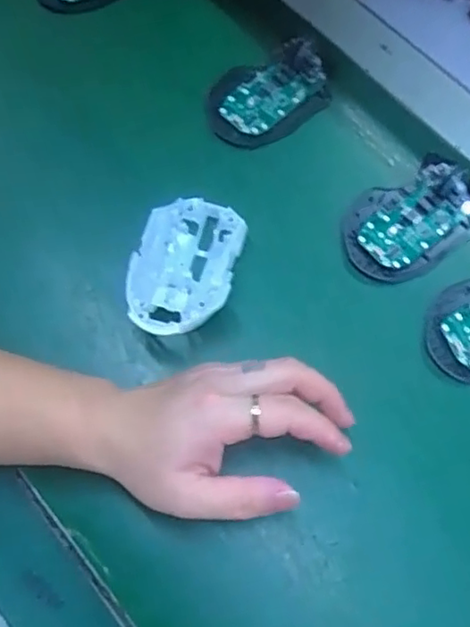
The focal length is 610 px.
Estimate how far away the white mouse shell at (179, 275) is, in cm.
43.2
